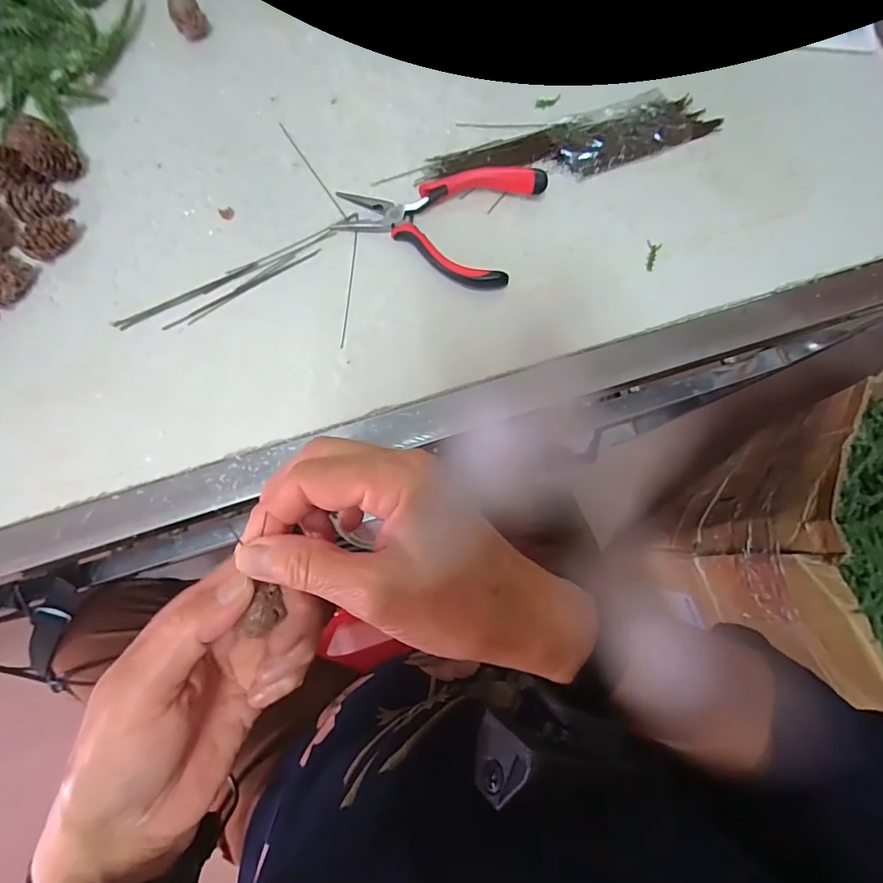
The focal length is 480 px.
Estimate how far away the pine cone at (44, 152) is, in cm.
32.6
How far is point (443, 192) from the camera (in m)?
0.320
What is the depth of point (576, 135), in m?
0.338
